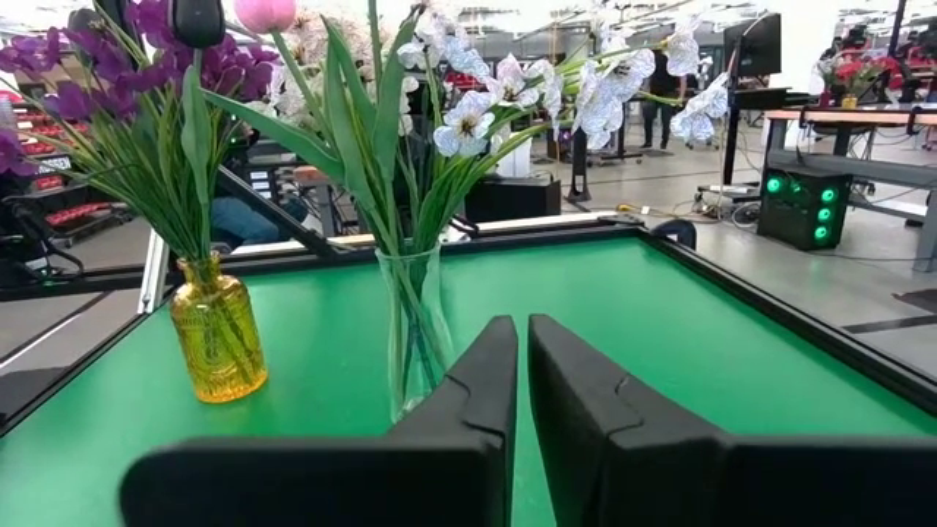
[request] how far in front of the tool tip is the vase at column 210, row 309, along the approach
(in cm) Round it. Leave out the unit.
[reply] 28
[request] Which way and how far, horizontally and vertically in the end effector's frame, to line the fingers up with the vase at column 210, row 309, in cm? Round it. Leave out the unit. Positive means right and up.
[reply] -24, -13
